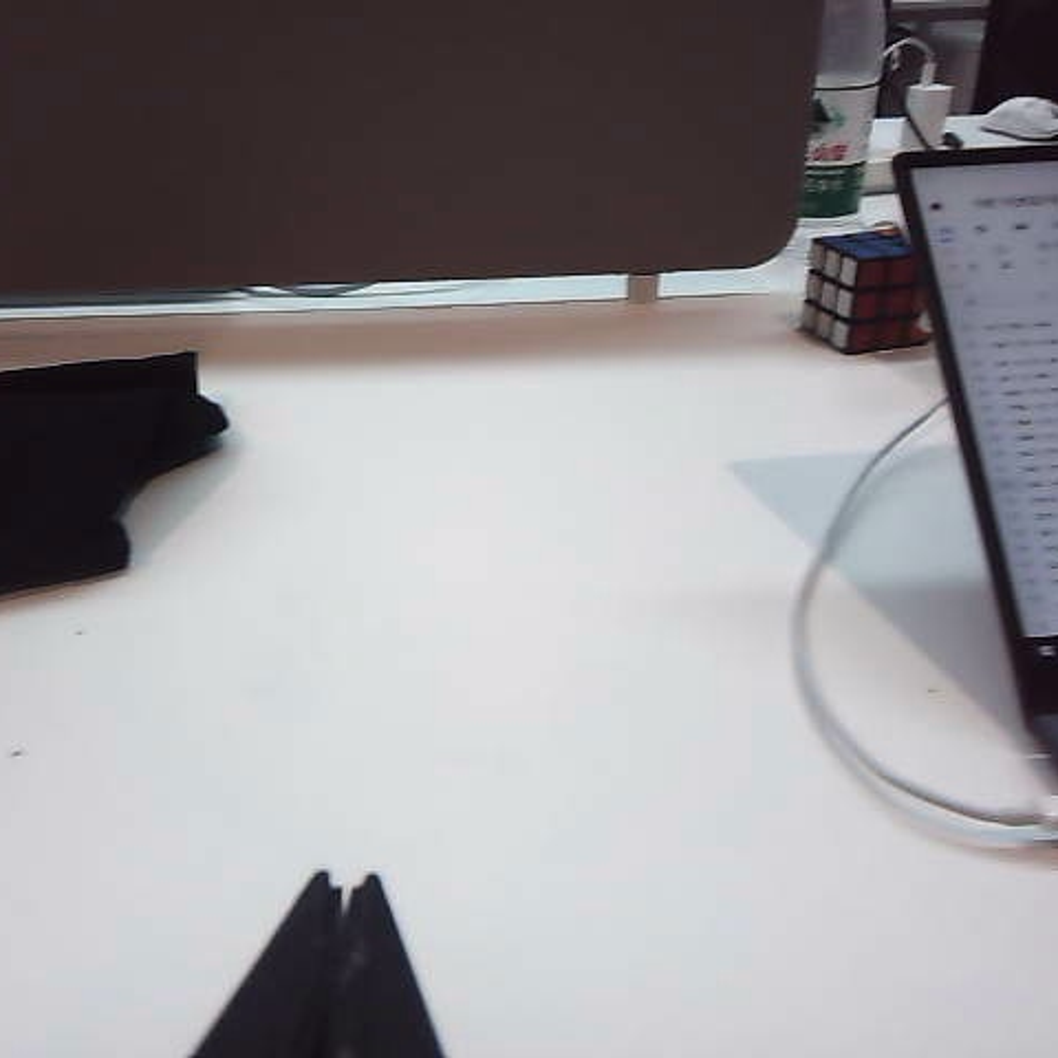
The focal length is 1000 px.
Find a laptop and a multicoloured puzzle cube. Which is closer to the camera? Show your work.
Laptop: pixel (1023, 232), depth ≈ 36.5 cm
Multicoloured puzzle cube: pixel (862, 307), depth ≈ 61.1 cm
Depths: 36.5 < 61.1
Answer: laptop
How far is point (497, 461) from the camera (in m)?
0.521
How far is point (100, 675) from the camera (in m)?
0.377
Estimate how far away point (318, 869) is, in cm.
29.2
